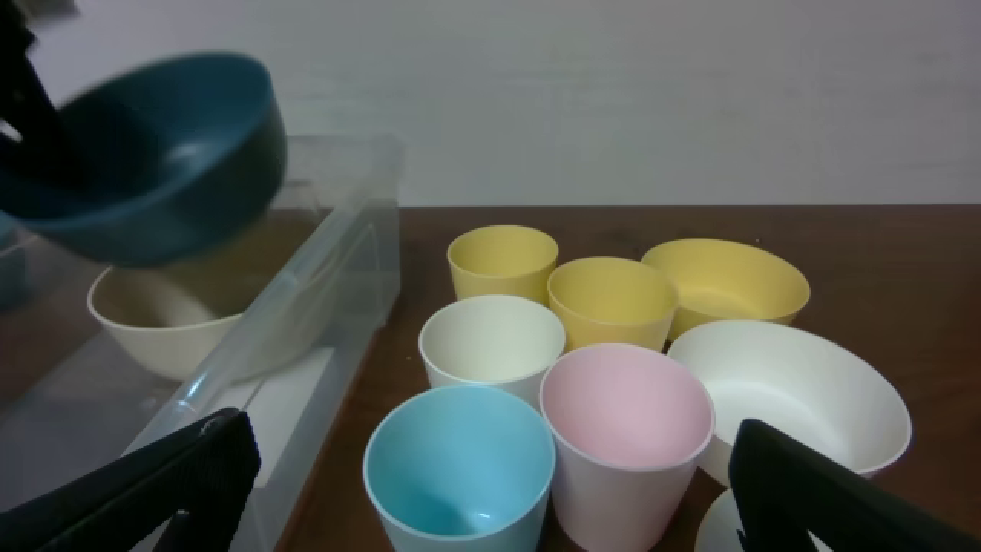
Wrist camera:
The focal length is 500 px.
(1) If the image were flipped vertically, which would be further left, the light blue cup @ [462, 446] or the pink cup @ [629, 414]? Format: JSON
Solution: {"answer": "the light blue cup"}
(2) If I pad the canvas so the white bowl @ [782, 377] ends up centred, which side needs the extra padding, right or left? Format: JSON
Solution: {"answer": "right"}
